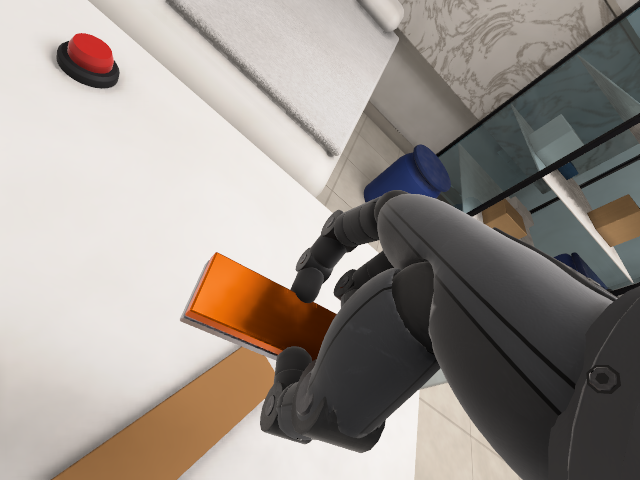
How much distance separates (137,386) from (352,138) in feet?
7.566

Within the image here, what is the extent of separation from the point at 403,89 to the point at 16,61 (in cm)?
262.4

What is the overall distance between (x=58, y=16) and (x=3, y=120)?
0.568 ft

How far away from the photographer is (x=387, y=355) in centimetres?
8.4

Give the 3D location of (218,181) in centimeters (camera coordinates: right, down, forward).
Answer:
(-12.4, -7.1, 40.1)

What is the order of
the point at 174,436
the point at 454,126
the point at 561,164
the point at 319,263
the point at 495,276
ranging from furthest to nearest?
the point at 454,126 > the point at 561,164 > the point at 174,436 > the point at 319,263 > the point at 495,276

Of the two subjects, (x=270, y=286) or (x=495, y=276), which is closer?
(x=495, y=276)

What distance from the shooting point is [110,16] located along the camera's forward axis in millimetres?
711

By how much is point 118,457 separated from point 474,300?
0.850 feet

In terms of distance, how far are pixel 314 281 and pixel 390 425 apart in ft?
0.993

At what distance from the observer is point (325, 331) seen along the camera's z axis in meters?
0.172

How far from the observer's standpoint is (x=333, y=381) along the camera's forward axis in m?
0.093

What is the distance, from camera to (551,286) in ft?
0.209

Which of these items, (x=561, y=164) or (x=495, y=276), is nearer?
(x=495, y=276)

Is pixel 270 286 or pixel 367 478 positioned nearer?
pixel 270 286

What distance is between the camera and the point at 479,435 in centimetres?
166.9

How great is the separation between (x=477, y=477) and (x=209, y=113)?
6.141 feet

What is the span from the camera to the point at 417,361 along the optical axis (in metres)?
0.083

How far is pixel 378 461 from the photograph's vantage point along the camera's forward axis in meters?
0.354

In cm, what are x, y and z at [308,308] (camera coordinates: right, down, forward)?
(-0.6, 3.6, 17.3)

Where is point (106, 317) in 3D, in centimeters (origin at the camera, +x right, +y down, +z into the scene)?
(-16.9, 6.2, 26.2)

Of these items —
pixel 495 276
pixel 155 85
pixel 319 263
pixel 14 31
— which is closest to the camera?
pixel 495 276

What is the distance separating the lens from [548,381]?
2.07 inches
